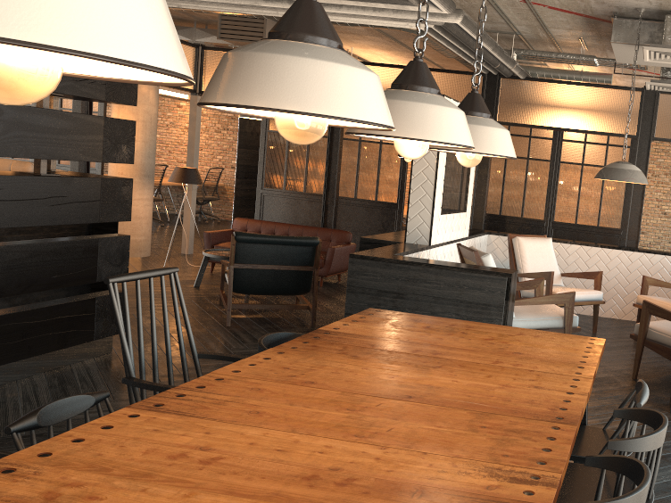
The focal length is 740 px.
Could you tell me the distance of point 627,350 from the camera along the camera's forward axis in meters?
6.43

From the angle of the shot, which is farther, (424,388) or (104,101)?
(104,101)

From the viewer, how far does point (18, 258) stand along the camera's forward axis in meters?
4.90

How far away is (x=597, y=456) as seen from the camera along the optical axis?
2050 millimetres

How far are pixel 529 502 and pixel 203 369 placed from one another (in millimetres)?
4047

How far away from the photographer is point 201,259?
1057 centimetres

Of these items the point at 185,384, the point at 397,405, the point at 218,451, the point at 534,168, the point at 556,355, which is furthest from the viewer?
the point at 534,168

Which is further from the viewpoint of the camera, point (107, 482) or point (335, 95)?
point (107, 482)

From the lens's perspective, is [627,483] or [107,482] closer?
[107,482]

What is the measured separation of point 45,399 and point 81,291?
0.92 meters

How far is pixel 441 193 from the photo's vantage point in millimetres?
6571

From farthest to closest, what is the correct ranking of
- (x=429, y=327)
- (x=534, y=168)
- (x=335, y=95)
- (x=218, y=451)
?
(x=534, y=168)
(x=429, y=327)
(x=218, y=451)
(x=335, y=95)

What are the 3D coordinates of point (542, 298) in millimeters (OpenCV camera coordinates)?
(1562, 364, 5611)

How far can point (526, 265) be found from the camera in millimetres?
7343

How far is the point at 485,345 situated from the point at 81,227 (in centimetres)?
322

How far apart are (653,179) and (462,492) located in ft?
41.0

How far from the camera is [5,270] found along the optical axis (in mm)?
4832

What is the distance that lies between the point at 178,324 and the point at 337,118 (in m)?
1.80

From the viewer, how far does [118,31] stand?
0.82m

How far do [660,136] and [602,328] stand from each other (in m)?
2.64

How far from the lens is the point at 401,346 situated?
2.95 metres

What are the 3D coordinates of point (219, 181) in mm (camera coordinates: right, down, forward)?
(-2096, -1338, 15576)

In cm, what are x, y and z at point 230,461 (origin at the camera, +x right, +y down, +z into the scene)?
(-22, 47, 181)
